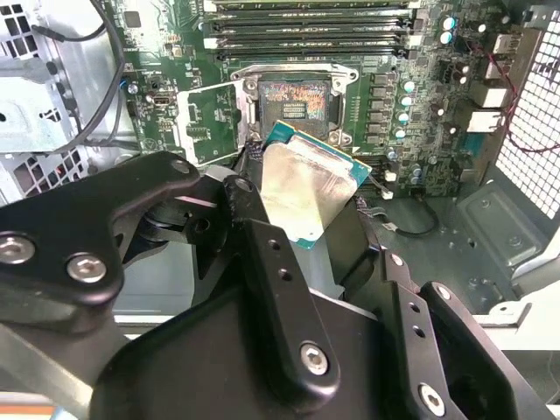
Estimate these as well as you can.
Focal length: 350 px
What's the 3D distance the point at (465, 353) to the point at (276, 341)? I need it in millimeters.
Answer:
61 mm
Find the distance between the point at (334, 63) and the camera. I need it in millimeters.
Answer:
271 mm
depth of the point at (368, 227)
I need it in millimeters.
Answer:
134 mm
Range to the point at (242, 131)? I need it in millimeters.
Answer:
299 mm
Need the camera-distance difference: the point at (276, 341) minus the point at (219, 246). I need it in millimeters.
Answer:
-44 mm
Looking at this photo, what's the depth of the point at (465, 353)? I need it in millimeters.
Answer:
93 mm
